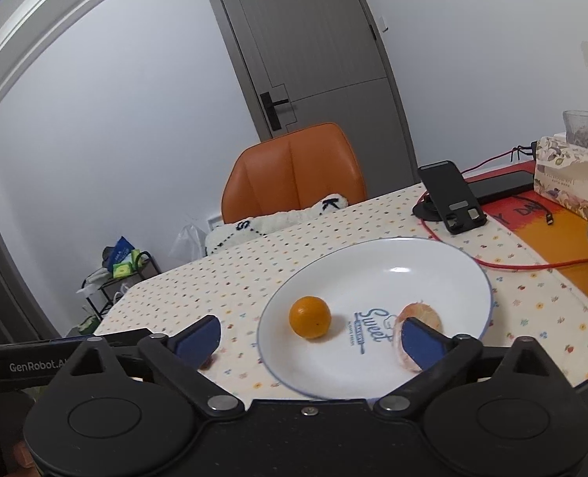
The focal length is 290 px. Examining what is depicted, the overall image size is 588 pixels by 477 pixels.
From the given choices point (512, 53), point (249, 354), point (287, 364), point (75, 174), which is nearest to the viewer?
point (287, 364)

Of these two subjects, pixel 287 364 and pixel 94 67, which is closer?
pixel 287 364

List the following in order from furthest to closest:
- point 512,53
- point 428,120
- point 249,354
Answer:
point 428,120 > point 512,53 > point 249,354

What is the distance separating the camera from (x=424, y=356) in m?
0.101

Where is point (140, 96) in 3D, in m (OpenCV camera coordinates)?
(-0.973, -0.896, 1.502)

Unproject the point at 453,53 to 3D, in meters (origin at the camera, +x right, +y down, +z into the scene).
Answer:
(0.615, -0.746, 0.861)

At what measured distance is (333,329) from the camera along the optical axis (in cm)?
26.8

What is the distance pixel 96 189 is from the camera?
5.589 feet

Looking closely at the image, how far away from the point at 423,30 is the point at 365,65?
1.825 feet

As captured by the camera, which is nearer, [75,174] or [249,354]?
[249,354]

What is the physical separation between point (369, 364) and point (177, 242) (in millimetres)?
1558

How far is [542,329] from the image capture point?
16.5 cm

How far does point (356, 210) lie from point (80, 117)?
2035mm

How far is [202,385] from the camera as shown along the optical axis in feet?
0.203

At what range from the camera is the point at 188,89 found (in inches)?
59.66

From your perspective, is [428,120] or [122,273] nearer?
[428,120]

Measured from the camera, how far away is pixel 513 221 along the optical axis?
1.043 ft

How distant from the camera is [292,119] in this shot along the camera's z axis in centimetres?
160.9

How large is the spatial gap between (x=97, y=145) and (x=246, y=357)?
1.992m

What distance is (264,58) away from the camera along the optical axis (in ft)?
4.787

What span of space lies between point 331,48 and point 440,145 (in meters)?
0.841

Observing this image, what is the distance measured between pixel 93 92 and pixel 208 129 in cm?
93.1

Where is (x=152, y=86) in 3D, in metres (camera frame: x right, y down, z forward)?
(-0.887, -0.946, 1.486)
